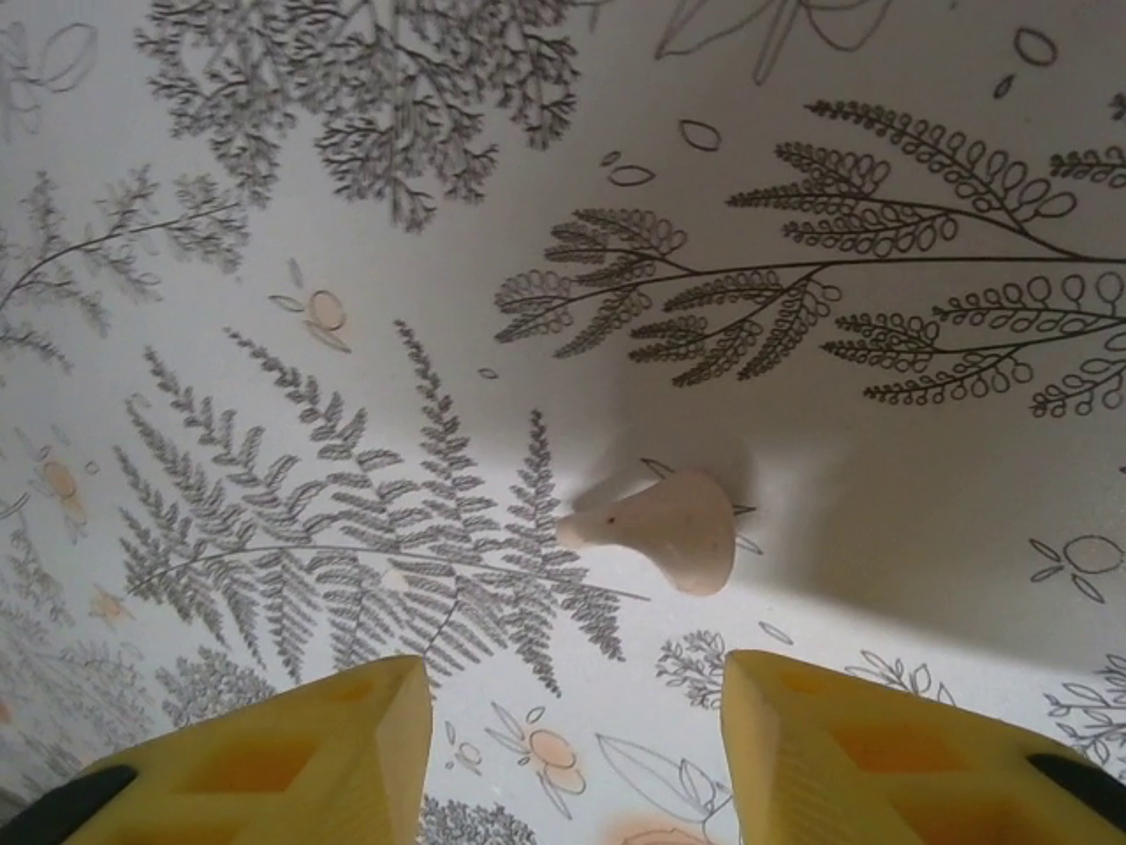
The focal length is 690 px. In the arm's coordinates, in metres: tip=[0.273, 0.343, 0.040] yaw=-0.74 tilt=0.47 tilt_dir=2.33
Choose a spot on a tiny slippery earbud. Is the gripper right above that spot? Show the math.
Tiny slippery earbud: at (678, 520)
Where the gripper would land: (647, 575)
Offset right in the picture ≈ 0.007 m
Offset up in the picture ≈ 0.016 m
Picture right, in the arm's axes = (cos(yaw), sin(yaw)) = (cos(-0.74), sin(-0.74)) = (0.738, -0.674)
Picture up, in the arm's axes = (-sin(yaw), cos(yaw)) = (0.674, 0.738)
Move = offset right × picture right + offset up × picture up = 0.007 × (0.738, -0.674) + 0.016 × (0.674, 0.738) = (0.016, 0.007) m
Target = tip + move = (0.273, 0.343) + (0.016, 0.007) = (0.289, 0.350) m
Length of the move = √(0.016² + 0.007²) = 0.017 m
Lined up (within 0.02 m)? 0.017 < 0.02, so yes
